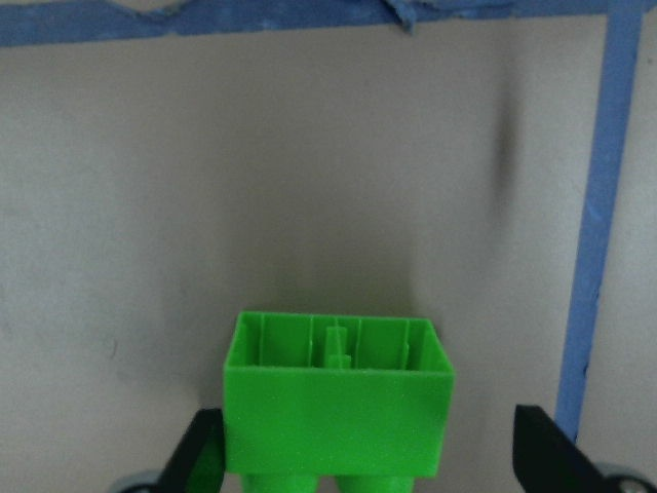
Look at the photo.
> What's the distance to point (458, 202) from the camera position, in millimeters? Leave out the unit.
145
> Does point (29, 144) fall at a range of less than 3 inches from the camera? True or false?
False
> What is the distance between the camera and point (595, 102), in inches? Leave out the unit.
5.4
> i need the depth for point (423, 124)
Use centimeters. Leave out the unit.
13.7
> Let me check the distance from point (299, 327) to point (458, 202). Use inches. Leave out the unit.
2.4
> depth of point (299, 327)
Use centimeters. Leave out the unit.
14.5
